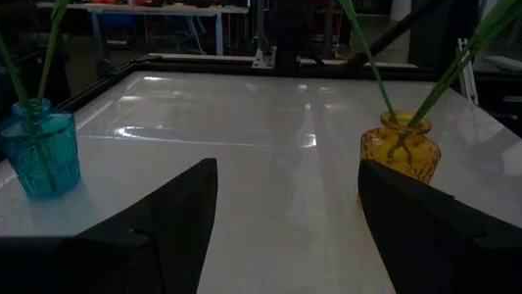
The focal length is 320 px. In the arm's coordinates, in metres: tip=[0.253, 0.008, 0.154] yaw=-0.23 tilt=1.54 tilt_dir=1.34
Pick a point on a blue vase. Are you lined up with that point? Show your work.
Blue vase: at (38, 132)
Spot straight below the gripper: below the picture
Error right in the picture: about -0.232 m
Error up in the picture: about 0.189 m
Picture right, in the arm's axes = (cos(yaw), sin(yaw)) = (cos(-0.23), sin(-0.23)) = (0.974, -0.228)
Picture up, in the arm's axes = (-sin(yaw), cos(yaw)) = (0.228, 0.974)
Move = error right * picture right + error up * picture up = -0.232 * (0.974, -0.228) + 0.189 * (0.228, 0.974) = (-0.183, 0.237) m
New position = tip + move = (0.253, 0.008) + (-0.183, 0.237) = (0.070, 0.245) m
Length of the move = sqrt((-0.183)^2 + 0.237^2) = 0.299 m
Lined up (within 0.02 m)? 0.299 >= 0.02, so no
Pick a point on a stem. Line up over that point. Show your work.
Stem: at (391, 111)
Spot straight below the gripper: below the picture
Error right in the picture: about 0.115 m
Error up in the picture: about 0.196 m
Picture right, in the arm's axes = (cos(yaw), sin(yaw)) = (cos(-0.23), sin(-0.23)) = (0.974, -0.228)
Picture up, in the arm's axes = (-sin(yaw), cos(yaw)) = (0.228, 0.974)
Move = error right * picture right + error up * picture up = 0.115 * (0.974, -0.228) + 0.196 * (0.228, 0.974) = (0.157, 0.165) m
New position = tip + move = (0.253, 0.008) + (0.157, 0.165) = (0.410, 0.173) m
Length of the move = sqrt(0.157^2 + 0.165^2) = 0.228 m
Lined up before the move (within 0.02 m)? 0.228 >= 0.02, so no
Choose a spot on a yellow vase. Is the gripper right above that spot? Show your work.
Yellow vase: at (397, 146)
Spot straight below the gripper: below the picture
Error right in the picture: about 0.113 m
Error up in the picture: about 0.163 m
Picture right, in the arm's axes = (cos(yaw), sin(yaw)) = (cos(-0.23), sin(-0.23)) = (0.974, -0.228)
Picture up, in the arm's axes = (-sin(yaw), cos(yaw)) = (0.228, 0.974)
Move = error right * picture right + error up * picture up = 0.113 * (0.974, -0.228) + 0.163 * (0.228, 0.974) = (0.147, 0.133) m
New position = tip + move = (0.253, 0.008) + (0.147, 0.133) = (0.400, 0.141) m
Length of the move = sqrt(0.147^2 + 0.133^2) = 0.198 m
Lined up (within 0.02 m)? 0.198 >= 0.02, so no
